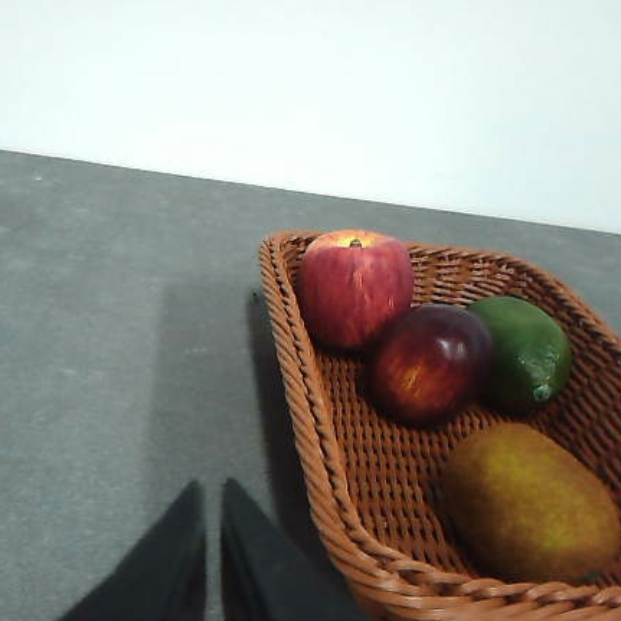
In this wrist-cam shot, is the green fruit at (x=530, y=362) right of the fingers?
Yep

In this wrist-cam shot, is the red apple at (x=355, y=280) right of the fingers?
Yep

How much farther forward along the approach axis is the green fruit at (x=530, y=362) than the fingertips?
215 millimeters

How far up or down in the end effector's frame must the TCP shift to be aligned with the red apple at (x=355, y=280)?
Down: 25 millimeters

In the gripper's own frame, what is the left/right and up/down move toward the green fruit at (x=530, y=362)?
Right: 165 millimeters; down: 60 millimeters

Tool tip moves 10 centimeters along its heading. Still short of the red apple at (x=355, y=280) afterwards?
Yep

